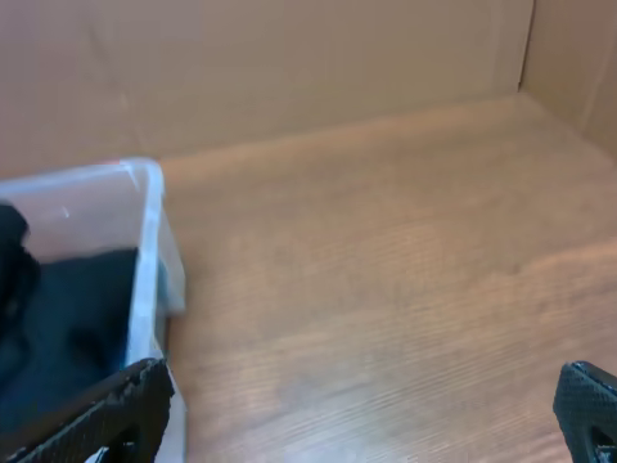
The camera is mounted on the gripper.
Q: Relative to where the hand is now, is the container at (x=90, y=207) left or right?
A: left
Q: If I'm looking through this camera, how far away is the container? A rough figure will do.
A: 41 cm
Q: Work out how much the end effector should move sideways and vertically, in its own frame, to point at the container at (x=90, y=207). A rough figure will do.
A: left: 27 cm and down: 8 cm
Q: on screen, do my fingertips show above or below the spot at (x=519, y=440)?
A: above
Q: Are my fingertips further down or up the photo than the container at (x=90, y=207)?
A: down
